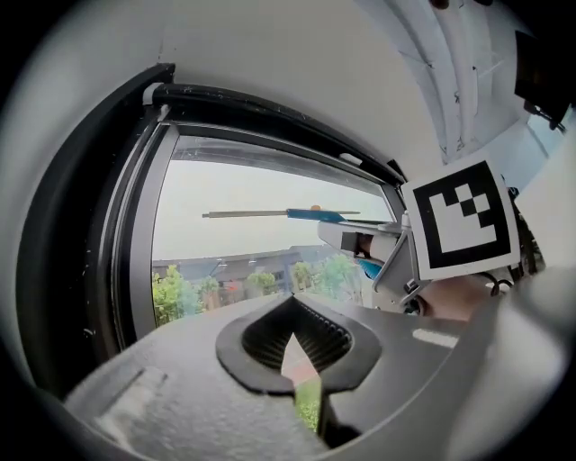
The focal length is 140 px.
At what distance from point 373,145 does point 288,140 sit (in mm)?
448

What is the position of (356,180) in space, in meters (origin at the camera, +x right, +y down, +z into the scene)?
(0.248, -0.173, 0.453)

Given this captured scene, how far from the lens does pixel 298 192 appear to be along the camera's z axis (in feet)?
1.00

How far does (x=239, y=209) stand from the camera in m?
0.23

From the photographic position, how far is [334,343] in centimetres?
6.2

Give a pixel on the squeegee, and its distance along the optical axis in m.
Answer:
[305, 214], 0.202 m

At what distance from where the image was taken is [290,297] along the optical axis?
0.313ft

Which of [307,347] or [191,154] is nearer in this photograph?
[307,347]

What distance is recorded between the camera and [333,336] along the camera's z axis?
6.3 cm

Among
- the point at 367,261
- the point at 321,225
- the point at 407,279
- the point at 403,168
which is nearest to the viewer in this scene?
the point at 407,279

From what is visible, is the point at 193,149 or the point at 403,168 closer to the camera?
the point at 193,149

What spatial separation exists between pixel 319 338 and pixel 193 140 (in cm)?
34.5

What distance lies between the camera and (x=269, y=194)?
0.880 feet

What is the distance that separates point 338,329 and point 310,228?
0.24m

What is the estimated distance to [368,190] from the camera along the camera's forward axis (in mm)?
482

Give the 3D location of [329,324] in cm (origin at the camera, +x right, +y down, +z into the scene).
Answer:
(2.3, 5.5, 6.6)

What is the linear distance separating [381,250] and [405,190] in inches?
2.09

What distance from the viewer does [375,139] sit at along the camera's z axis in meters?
0.41
